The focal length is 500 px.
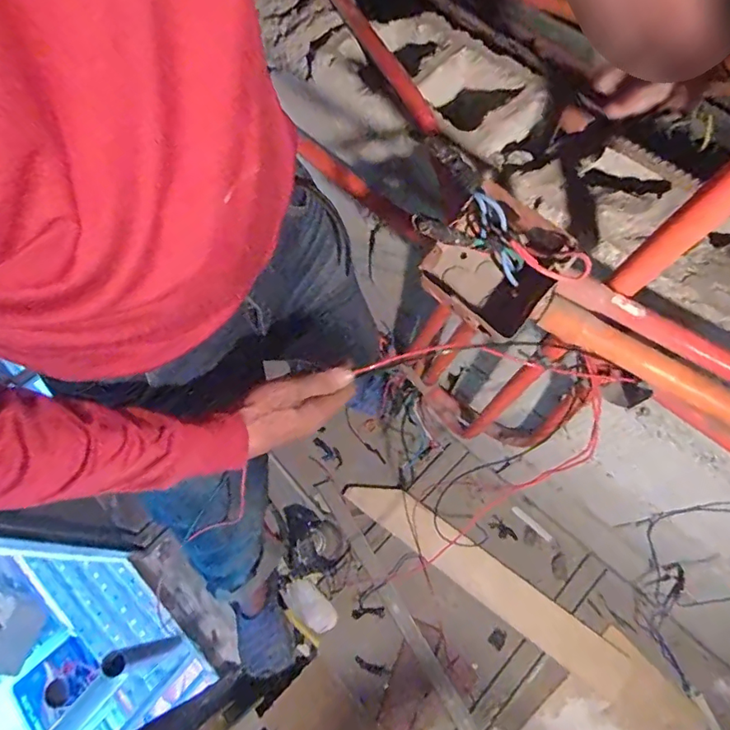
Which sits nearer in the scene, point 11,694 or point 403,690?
point 403,690

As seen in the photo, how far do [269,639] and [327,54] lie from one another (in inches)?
44.57

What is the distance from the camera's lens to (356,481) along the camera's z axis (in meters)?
1.289

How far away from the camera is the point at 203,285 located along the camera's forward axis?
366 mm

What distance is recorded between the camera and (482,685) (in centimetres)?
113.2

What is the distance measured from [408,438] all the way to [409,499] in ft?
0.511

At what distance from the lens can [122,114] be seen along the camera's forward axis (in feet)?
0.793

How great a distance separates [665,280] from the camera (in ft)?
1.567

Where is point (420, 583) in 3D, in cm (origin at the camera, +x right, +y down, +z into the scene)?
(13.4, 52.8, 121.7)

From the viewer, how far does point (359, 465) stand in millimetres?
1306

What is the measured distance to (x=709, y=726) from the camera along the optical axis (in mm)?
1111

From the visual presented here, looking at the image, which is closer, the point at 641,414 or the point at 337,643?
the point at 641,414

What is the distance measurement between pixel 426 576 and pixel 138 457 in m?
0.975

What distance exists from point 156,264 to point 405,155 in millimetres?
397

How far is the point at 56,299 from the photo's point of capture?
11.76 inches

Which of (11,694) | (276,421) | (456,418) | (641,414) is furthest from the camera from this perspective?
(11,694)

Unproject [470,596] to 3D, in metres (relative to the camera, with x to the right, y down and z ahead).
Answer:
(0.251, 0.551, 1.203)

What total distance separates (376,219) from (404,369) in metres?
0.350

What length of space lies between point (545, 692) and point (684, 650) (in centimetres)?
33.9

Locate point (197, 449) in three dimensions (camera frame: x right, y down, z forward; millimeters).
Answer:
(-146, 73, 438)

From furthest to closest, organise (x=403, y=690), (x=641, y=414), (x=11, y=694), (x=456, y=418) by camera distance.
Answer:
(x=11, y=694) > (x=403, y=690) > (x=456, y=418) > (x=641, y=414)

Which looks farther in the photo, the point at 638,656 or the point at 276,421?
the point at 638,656

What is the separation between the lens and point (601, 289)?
415mm
